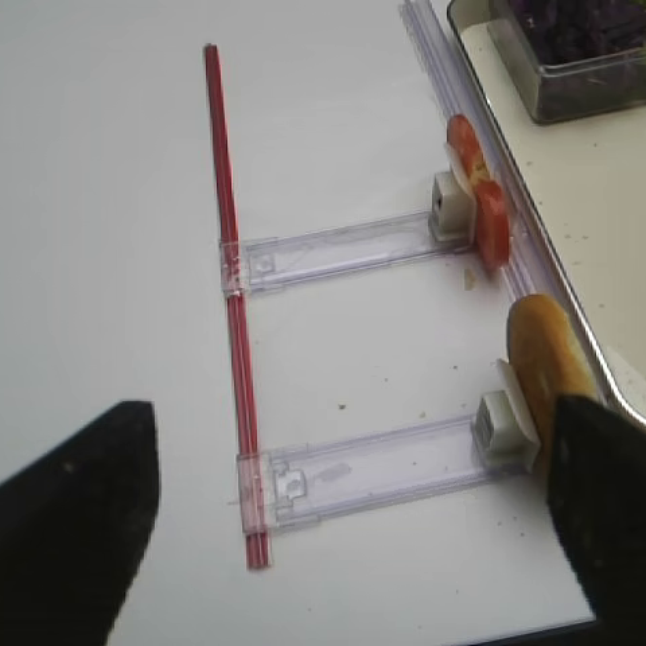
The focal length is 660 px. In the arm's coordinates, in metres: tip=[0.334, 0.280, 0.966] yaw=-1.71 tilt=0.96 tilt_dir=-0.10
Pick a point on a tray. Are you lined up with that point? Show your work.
Tray: at (613, 187)
Spot straight below the gripper: (372, 613)
Error right in the image ≈ 0.157 m
Error up in the image ≈ 0.240 m
Image right, in the arm's axes = (cos(yaw), sin(yaw)) = (cos(-1.71), sin(-1.71)) = (-0.139, -0.990)
Image up, in the arm's axes = (-sin(yaw), cos(yaw)) = (0.990, -0.139)
Move = error right × image right + error up × image up = 0.157 × (-0.139, -0.990) + 0.240 × (0.990, -0.139) = (0.216, -0.189) m
Target = tip + move = (0.334, 0.280) + (0.216, -0.189) = (0.550, 0.091) m
Distance to move = √(0.216² + (-0.189)²) = 0.287 m
Lined up (within 0.02 m)? 0.287 ≥ 0.02, so no
